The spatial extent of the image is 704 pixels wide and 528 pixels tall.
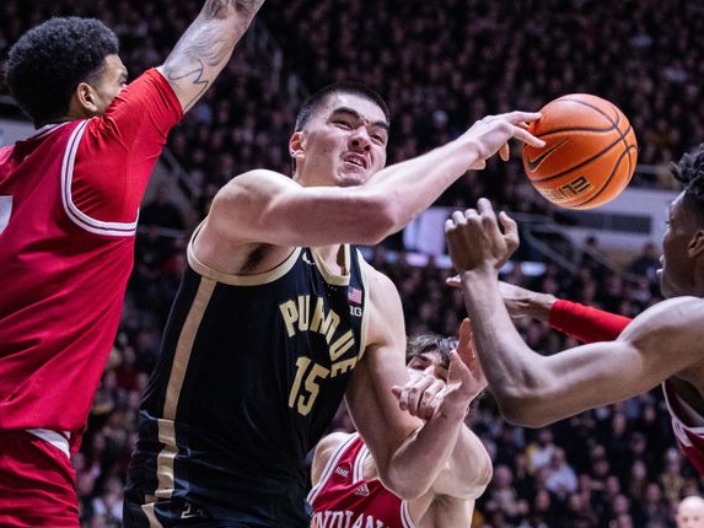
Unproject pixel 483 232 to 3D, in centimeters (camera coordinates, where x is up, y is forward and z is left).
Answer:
(9, 330, -36)

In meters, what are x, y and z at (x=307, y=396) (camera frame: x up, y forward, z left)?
(-0.41, 3.69, 0.14)

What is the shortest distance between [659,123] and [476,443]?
17242 mm

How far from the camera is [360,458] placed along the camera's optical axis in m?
4.88

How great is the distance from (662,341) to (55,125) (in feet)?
6.04

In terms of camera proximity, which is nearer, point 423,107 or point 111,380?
point 111,380

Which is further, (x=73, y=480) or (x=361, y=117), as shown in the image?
(x=361, y=117)

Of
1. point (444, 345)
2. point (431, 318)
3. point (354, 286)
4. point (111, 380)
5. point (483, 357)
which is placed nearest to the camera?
point (483, 357)

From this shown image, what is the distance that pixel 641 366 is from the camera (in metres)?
3.07

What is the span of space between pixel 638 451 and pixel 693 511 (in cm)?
457

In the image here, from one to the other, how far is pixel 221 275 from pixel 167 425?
1.58 feet

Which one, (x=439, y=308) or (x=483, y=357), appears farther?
(x=439, y=308)

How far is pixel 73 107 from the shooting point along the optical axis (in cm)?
360

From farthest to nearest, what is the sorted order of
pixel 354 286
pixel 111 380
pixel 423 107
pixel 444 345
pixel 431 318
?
pixel 423 107 > pixel 431 318 > pixel 111 380 > pixel 444 345 > pixel 354 286

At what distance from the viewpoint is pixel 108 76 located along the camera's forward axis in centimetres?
364

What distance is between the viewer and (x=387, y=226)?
319 cm

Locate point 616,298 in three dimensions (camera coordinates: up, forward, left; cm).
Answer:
(-48, 1644, -362)

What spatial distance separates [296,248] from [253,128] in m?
14.2

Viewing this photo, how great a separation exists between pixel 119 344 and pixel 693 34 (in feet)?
49.0

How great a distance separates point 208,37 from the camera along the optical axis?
374 centimetres

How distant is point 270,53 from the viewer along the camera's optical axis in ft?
68.9

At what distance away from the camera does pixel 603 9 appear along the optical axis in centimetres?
2419

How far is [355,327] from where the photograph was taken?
151 inches
